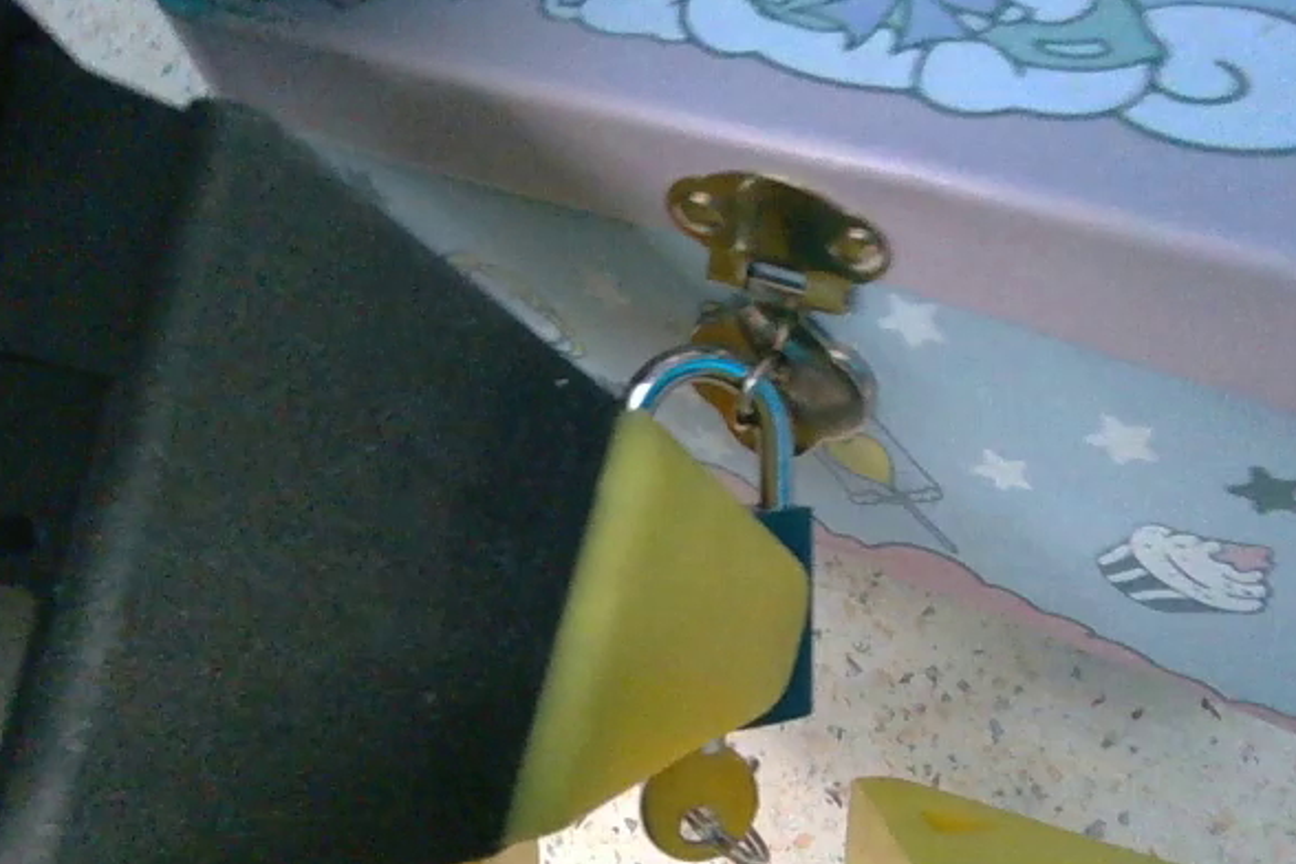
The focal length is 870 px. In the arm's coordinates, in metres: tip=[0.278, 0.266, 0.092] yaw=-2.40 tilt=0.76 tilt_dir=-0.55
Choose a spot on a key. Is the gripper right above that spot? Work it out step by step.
Key: pixel (697, 807)
Spot straight below the gripper: (703, 815)
Offset right in the picture ~ 0.000 m
Offset up in the picture ~ 0.001 m
Picture right, in the arm's axes = (cos(yaw), sin(yaw)) = (cos(-2.40), sin(-2.40)) = (-0.737, -0.675)
Picture up, in the arm's axes = (-sin(yaw), cos(yaw)) = (0.675, -0.737)
Move = offset right * picture right + offset up * picture up = 0.000 * (-0.737, -0.675) + 0.001 * (0.675, -0.737) = (0.001, -0.001) m
Goal = tip + move = (0.278, 0.266) + (0.001, -0.001) = (0.279, 0.265) m
Distance to move = sqrt(0.001**2 + (-0.001)**2) = 0.001 m
Lined up (within 0.02 m)? 0.001 < 0.02, so yes
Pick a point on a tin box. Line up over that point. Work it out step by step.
Tin box: pixel (1116, 437)
Spot straight below the gripper: (703, 815)
Offset right in the picture ~ 0.044 m
Offset up in the picture ~ 0.037 m
Picture right, in the arm's axes = (cos(yaw), sin(yaw)) = (cos(-2.40), sin(-2.40)) = (-0.737, -0.675)
Picture up, in the arm's axes = (-sin(yaw), cos(yaw)) = (0.675, -0.737)
Move = offset right * picture right + offset up * picture up = 0.044 * (-0.737, -0.675) + 0.037 * (0.675, -0.737) = (-0.007, -0.057) m
Goal = tip + move = (0.278, 0.266) + (-0.007, -0.057) = (0.271, 0.209) m
Distance to move = sqrt((-0.007)**2 + (-0.057)**2) = 0.057 m
Already lined up (within 0.02 m)? 0.057 >= 0.02, so no
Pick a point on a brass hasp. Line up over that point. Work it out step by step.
Brass hasp: pixel (779, 228)
Spot straight below the gripper: (703, 815)
Offset right in the picture ~ 0.015 m
Offset up in the picture ~ 0.054 m
Picture right, in the arm's axes = (cos(yaw), sin(yaw)) = (cos(-2.40), sin(-2.40)) = (-0.737, -0.675)
Picture up, in the arm's axes = (-sin(yaw), cos(yaw)) = (0.675, -0.737)
Move = offset right * picture right + offset up * picture up = 0.015 * (-0.737, -0.675) + 0.054 * (0.675, -0.737) = (0.025, -0.050) m
Goal = tip + move = (0.278, 0.266) + (0.025, -0.050) = (0.303, 0.216) m
Distance to move = sqrt(0.025**2 + (-0.050)**2) = 0.056 m
Already lined up (within 0.02 m)? 0.056 >= 0.02, so no
